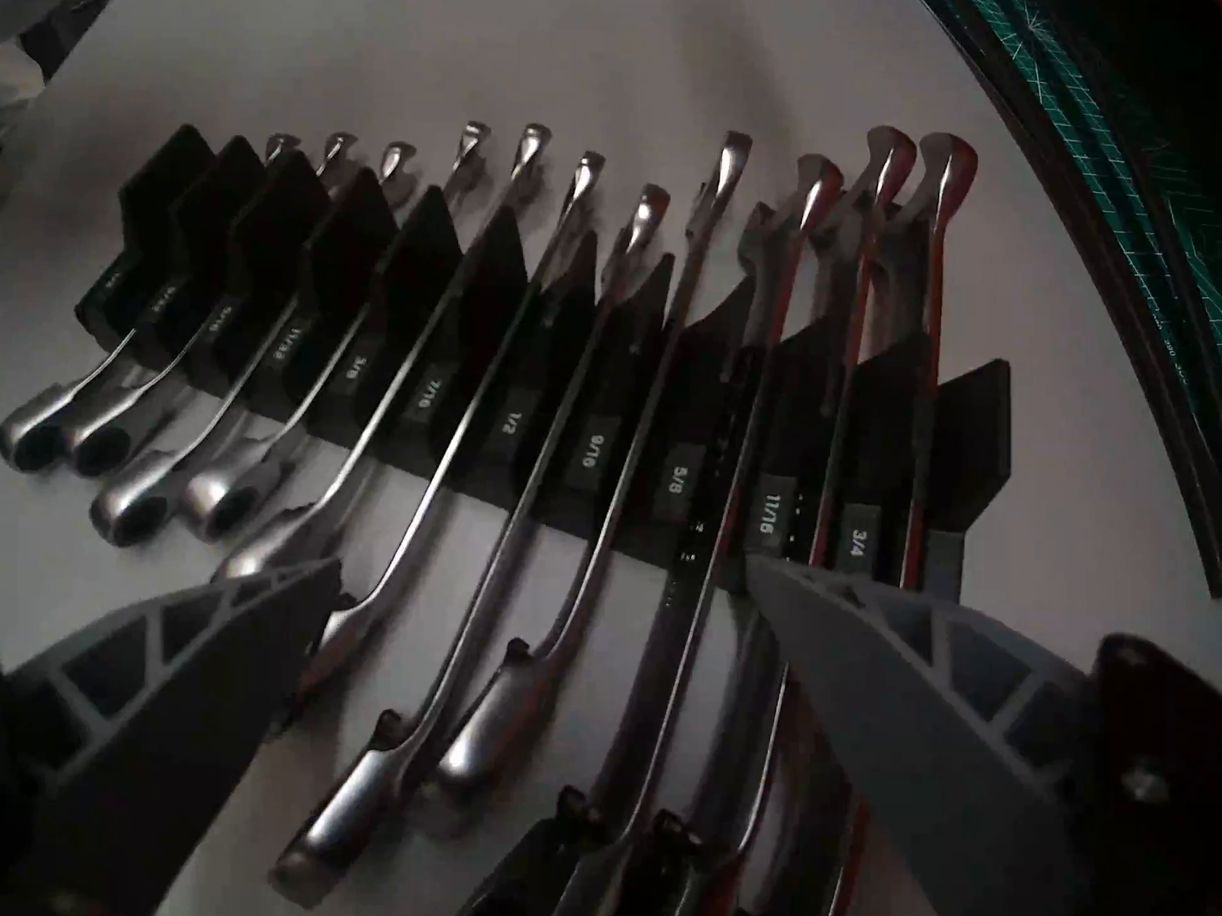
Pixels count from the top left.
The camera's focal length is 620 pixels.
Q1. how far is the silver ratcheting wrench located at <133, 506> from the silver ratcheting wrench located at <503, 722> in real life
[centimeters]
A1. 9.2 cm.

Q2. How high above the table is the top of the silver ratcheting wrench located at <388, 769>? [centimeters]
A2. 1.6 cm.

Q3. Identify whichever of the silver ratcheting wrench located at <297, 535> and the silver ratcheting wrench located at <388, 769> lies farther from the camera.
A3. The silver ratcheting wrench located at <297, 535>.

